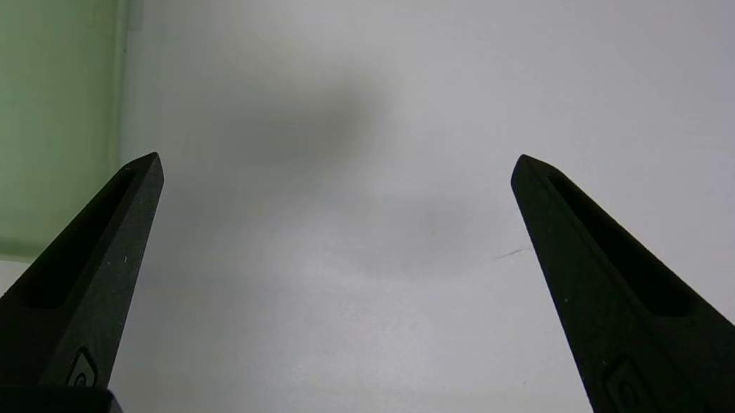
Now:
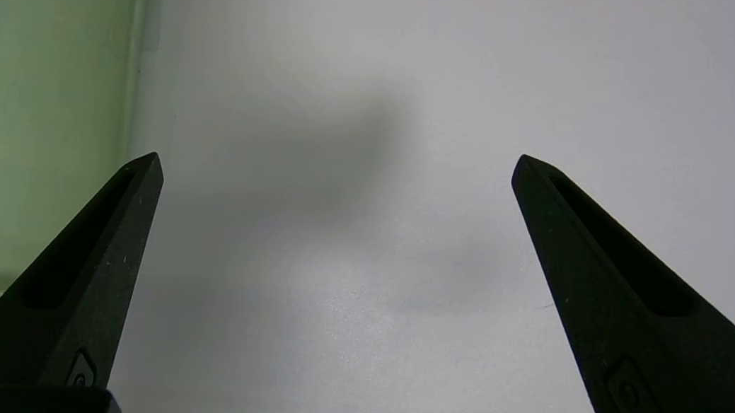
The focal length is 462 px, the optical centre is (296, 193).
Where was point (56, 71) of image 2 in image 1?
[49, 53]
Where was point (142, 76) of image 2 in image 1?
[129, 56]
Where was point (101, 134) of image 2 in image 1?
[93, 111]
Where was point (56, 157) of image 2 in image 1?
[53, 133]
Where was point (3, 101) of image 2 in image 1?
[1, 82]
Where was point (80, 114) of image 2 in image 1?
[73, 92]
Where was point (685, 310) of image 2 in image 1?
on the gripper
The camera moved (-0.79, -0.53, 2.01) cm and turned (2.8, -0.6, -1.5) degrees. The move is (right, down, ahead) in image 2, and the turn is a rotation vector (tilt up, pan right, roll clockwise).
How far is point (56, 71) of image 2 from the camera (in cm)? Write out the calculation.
In image 1: (49, 53)
Lens distortion: small
With the camera's turn undone = (49, 53) rotated by (-2.8, 0.6, 1.5) degrees = (62, 72)
Shift in x = 62 - 56 = 6 px, too small to triangulate
Estimated depth ~ 19.9 cm
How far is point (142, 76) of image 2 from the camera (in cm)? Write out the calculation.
In image 1: (129, 56)
Lens distortion: small
With the camera's turn undone = (129, 56) rotated by (-2.8, 0.6, 1.5) degrees = (140, 77)
Shift in x = 140 - 142 = -2 px, too small to triangulate
Estimated depth ~ 20.3 cm
